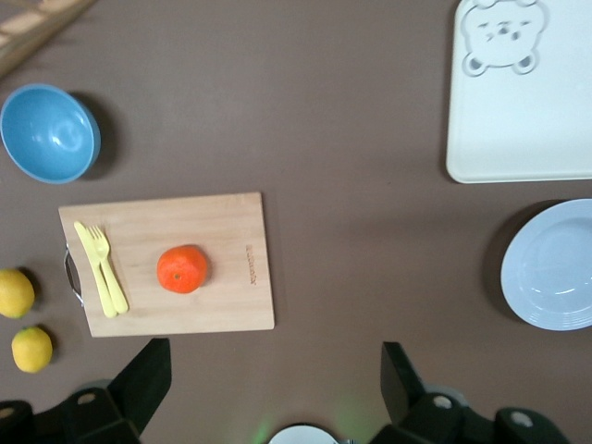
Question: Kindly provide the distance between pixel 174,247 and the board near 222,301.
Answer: about 4.7 in

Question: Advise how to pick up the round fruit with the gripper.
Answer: Grip it gently around its sides so it isn't squashed.

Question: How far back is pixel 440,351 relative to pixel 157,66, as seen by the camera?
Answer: about 4.3 in

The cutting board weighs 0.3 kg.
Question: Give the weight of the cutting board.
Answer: 0.3 kg

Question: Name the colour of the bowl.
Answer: Blue

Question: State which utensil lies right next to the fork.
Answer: The knife

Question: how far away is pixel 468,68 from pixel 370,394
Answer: about 22.5 in

